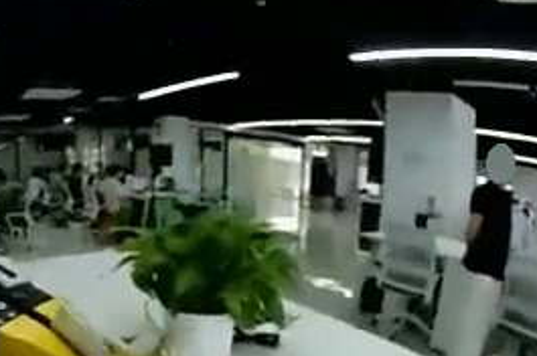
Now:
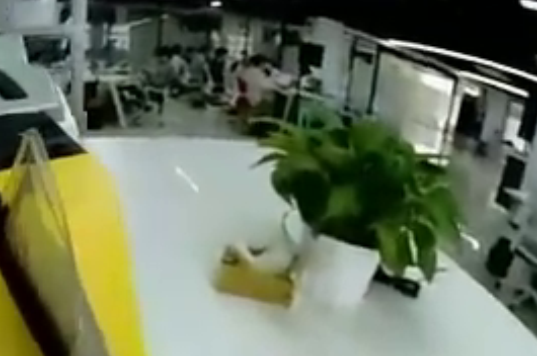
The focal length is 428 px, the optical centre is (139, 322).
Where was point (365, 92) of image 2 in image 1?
[218, 179]
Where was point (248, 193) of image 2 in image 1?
[112, 293]
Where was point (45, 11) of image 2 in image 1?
out of view
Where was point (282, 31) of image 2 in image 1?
[132, 136]
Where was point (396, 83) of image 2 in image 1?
[246, 164]
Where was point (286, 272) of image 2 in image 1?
[156, 351]
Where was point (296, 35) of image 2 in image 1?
[146, 138]
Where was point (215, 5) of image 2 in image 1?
[68, 121]
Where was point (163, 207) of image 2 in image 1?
hidden
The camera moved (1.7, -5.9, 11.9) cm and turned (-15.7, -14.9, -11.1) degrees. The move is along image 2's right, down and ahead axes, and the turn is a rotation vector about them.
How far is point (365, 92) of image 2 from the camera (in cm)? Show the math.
Same point in image 1: (218, 179)
Lens distortion: too large to triangulate
Depth ≈ 484.9 cm
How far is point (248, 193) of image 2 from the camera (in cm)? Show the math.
Same point in image 1: (112, 293)
Lens distortion: too large to triangulate
Depth ≈ 116.2 cm
